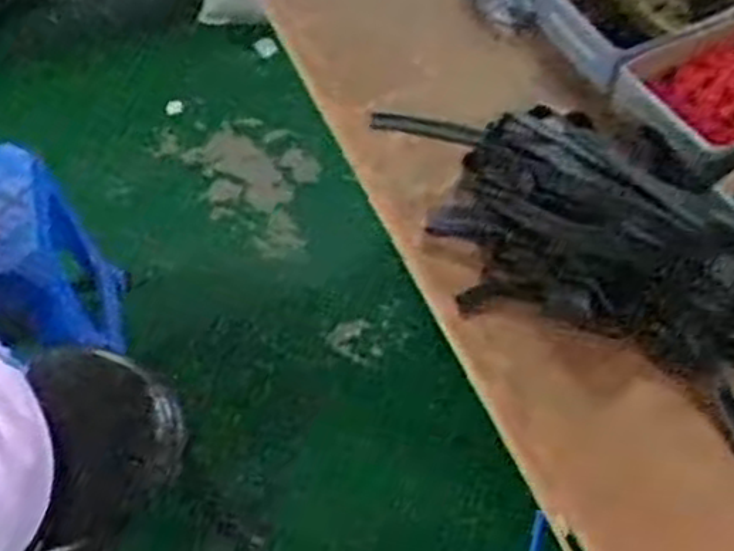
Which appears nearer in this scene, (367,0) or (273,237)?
(367,0)

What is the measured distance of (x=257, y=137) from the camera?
6.783 feet

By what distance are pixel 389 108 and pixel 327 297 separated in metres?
0.733

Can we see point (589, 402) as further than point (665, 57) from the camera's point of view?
No

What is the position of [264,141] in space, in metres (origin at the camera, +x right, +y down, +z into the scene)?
(-0.213, -0.279, 2.062)

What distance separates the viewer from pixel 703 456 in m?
0.879

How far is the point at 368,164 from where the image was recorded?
3.831ft

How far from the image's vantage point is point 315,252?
1.942 m

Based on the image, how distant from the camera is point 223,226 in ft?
6.639

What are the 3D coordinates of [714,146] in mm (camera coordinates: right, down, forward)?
(357, -132, 1022)

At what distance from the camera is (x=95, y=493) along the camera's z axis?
123.7 cm

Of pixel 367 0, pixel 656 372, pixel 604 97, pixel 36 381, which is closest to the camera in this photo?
pixel 656 372

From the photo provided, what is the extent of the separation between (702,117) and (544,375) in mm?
340

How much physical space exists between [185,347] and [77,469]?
21.54 inches

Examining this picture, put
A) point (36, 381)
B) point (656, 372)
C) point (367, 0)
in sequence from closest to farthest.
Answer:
point (656, 372) < point (36, 381) < point (367, 0)

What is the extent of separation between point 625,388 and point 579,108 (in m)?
0.316

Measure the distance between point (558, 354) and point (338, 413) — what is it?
85.1cm

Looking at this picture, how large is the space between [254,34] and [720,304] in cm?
148.4

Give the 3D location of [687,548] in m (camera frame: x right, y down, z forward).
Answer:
(0.267, 0.227, 0.838)

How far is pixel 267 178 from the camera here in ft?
6.730

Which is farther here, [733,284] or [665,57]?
[665,57]

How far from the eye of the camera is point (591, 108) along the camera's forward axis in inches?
42.02

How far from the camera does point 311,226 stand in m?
1.978
